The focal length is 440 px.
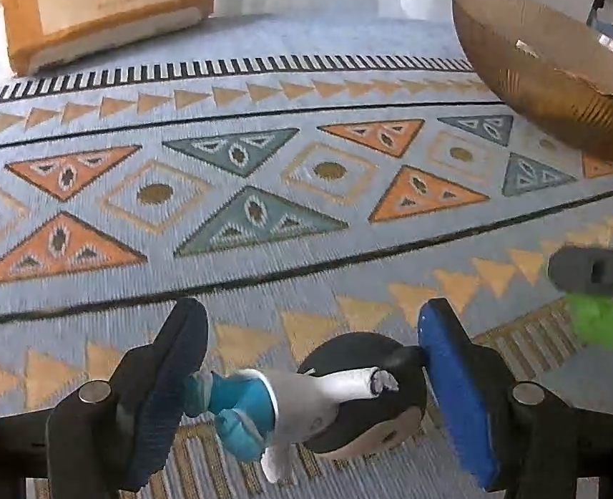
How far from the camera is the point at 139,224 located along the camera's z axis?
201mm

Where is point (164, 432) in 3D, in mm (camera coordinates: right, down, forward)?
(-29, 39, 83)

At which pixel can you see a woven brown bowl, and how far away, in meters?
[565,80], 0.241 meters

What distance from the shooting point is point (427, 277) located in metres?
0.205

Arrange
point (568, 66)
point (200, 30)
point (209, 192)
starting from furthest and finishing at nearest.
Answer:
point (568, 66) > point (200, 30) > point (209, 192)

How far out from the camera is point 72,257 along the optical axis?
0.181 metres

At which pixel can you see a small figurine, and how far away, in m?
[315, 406], 0.099 m

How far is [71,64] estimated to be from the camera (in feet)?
0.964

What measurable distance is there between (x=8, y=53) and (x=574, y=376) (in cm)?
40.0

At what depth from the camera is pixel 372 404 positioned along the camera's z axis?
0.343 ft

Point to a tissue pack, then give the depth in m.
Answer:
[107, 8], 0.280 m

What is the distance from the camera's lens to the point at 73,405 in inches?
2.86

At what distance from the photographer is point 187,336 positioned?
10.5 cm

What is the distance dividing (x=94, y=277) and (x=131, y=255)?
20 millimetres

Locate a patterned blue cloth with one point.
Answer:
[243,87]

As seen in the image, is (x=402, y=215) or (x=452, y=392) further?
(x=402, y=215)

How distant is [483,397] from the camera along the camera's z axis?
3.07 inches

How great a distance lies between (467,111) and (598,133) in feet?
0.362

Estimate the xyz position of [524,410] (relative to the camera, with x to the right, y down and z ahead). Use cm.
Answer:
(4.1, 3.2, 7.2)

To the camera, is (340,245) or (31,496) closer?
(31,496)

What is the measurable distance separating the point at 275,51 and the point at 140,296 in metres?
0.257
